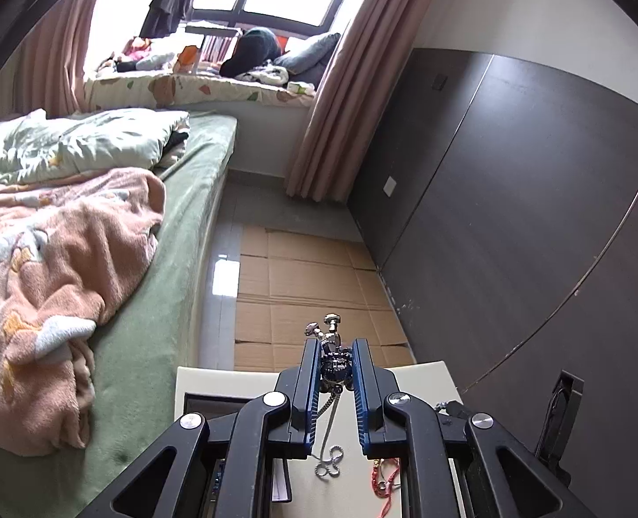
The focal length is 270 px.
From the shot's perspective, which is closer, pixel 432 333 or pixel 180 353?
pixel 180 353

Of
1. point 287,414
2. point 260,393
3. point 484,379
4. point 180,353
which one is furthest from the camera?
point 484,379

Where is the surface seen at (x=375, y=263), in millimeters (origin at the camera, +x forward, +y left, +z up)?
(1431, -300, -21)

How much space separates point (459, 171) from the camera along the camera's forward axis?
0.904m

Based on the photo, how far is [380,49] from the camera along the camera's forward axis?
1119mm

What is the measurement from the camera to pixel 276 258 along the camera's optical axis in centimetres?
124.1

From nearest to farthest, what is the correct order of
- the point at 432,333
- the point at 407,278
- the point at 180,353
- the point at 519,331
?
the point at 180,353, the point at 519,331, the point at 432,333, the point at 407,278

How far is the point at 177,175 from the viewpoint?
2.273 ft

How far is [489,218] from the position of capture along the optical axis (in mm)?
755

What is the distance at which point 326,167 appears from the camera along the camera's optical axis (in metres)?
1.553

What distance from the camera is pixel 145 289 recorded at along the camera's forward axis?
0.379m

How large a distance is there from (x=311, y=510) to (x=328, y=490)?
35mm

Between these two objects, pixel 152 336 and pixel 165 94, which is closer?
pixel 152 336

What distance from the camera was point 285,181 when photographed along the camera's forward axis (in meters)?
1.659

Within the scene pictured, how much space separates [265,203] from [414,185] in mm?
869

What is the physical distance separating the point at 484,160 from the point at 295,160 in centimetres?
105.1

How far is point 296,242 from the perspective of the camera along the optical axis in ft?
4.528

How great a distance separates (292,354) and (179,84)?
1542 millimetres

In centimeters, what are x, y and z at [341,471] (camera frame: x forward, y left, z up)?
(26.0, -2.4, -26.0)

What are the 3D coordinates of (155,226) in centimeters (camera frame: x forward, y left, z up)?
(47.7, 33.0, 7.1)

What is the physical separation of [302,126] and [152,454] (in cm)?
167.4

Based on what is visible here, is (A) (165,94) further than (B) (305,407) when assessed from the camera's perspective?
Yes

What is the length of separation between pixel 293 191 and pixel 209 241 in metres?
0.820
